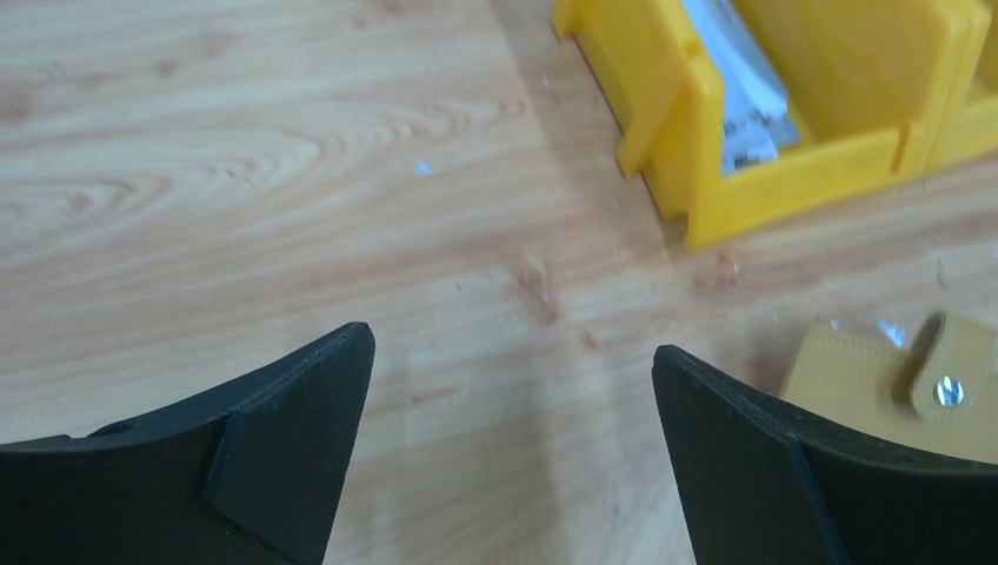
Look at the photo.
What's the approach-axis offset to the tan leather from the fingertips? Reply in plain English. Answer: The tan leather lies ahead of the gripper tips, along the gripper axis, by 1.6 cm.
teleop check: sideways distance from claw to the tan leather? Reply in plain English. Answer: Compared with the fingertips, the tan leather sits off to the side by 15.2 cm right.
